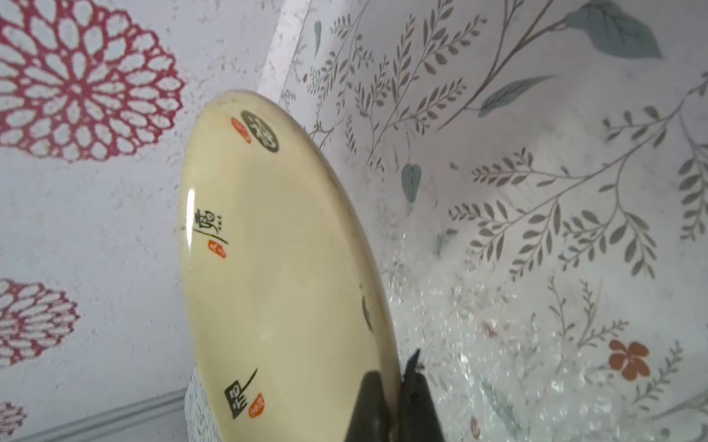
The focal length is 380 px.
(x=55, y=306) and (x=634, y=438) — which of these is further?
(x=55, y=306)

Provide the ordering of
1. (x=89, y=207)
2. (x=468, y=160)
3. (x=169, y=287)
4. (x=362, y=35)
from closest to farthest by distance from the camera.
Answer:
1. (x=468, y=160)
2. (x=362, y=35)
3. (x=89, y=207)
4. (x=169, y=287)

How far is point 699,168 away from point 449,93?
0.118 metres

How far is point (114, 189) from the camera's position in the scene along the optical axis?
47.1 centimetres

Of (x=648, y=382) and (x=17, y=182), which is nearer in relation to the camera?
(x=648, y=382)

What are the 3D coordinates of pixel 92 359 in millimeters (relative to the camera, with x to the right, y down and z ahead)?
(-428, 208, 715)

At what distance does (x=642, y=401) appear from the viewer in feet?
0.442

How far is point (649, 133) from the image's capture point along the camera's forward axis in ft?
0.402

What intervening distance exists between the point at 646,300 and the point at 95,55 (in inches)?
17.05

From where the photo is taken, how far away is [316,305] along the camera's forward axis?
152mm

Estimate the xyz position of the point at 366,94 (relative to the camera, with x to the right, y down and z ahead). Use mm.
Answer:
(10, -86, 267)

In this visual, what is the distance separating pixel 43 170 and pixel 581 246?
0.490 meters

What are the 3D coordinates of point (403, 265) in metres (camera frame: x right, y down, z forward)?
(0.033, 0.025, 0.246)

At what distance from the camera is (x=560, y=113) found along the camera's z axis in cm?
14.9

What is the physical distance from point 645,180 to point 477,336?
4.24 inches

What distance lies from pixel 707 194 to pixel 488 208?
0.087 meters

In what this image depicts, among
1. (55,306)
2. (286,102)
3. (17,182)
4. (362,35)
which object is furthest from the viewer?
(55,306)

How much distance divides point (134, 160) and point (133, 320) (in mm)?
325

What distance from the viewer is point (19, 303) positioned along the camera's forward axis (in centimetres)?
55.1

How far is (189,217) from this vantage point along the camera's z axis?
0.620ft

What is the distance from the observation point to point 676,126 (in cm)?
11.6

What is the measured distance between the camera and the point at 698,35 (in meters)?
0.108

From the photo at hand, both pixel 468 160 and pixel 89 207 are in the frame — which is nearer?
pixel 468 160
